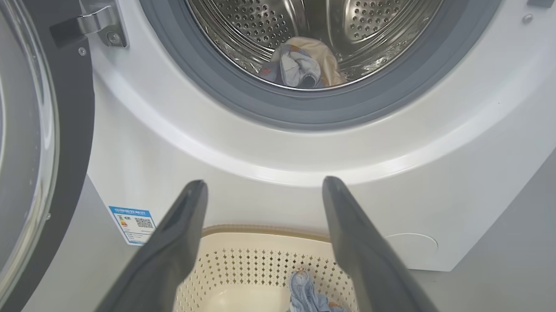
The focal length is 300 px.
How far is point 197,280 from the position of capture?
48.4 cm

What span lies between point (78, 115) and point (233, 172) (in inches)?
7.69

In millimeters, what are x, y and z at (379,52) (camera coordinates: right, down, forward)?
(207, -212, 602)

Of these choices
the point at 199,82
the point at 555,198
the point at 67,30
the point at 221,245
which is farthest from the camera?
the point at 555,198

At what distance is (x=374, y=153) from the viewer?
381 millimetres

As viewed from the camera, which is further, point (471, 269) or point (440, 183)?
point (471, 269)

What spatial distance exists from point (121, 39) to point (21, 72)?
0.170m

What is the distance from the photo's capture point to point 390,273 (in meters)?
0.065

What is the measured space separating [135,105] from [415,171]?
1.165ft

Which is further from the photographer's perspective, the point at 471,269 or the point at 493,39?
the point at 471,269

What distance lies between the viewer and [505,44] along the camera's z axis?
28.0cm

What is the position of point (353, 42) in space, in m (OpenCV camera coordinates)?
(0.158, -0.239, 0.612)

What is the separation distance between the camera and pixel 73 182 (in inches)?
11.05

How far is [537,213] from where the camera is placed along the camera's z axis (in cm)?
64.8

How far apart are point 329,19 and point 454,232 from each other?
0.431 metres

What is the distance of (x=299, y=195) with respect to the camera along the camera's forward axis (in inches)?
16.74

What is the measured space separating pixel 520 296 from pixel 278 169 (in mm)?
480

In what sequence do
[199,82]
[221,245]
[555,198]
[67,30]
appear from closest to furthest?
[67,30], [199,82], [221,245], [555,198]

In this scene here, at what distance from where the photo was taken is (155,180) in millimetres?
434

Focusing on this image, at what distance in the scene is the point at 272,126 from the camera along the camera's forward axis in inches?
14.93

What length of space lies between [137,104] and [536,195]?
2.772ft

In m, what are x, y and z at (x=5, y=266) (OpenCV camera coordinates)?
(-0.159, 0.065, 0.170)

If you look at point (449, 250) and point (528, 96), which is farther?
point (449, 250)
